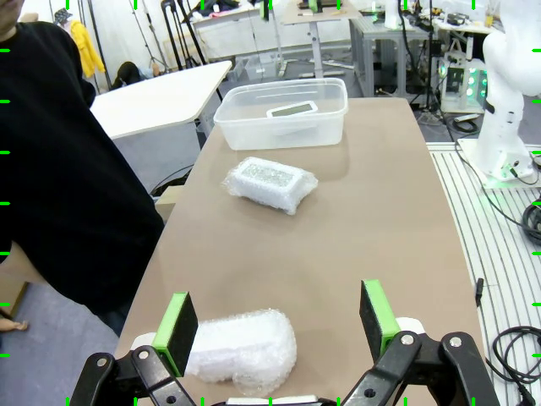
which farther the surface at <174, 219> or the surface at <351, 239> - the surface at <174, 219>
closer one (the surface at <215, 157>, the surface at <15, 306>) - the surface at <215, 157>
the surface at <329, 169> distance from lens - 68.0 cm
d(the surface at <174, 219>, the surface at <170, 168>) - 197.1 cm
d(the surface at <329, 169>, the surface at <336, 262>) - 24.7 cm
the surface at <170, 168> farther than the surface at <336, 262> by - 196.9 cm
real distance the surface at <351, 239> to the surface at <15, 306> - 247.6 cm
